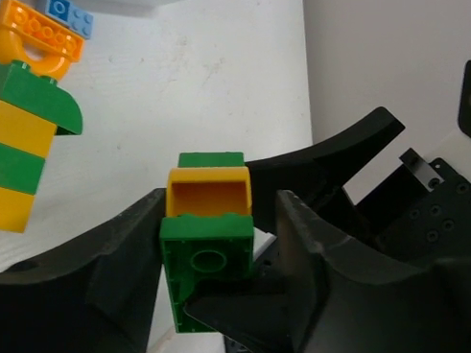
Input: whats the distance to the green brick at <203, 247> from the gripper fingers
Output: 2.6 cm.
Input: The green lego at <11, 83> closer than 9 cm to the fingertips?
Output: No.
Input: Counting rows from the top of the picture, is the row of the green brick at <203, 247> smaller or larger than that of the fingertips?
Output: Larger.
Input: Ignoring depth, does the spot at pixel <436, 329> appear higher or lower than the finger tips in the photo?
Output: Lower.
